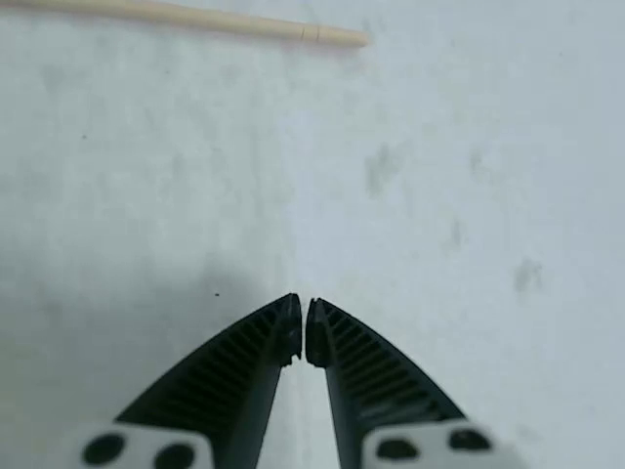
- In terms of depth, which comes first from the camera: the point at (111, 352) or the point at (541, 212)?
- The point at (111, 352)
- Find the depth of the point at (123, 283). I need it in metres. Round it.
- 0.13 m
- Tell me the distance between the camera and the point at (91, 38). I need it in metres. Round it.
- 0.14 m
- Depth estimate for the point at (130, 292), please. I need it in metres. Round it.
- 0.13 m
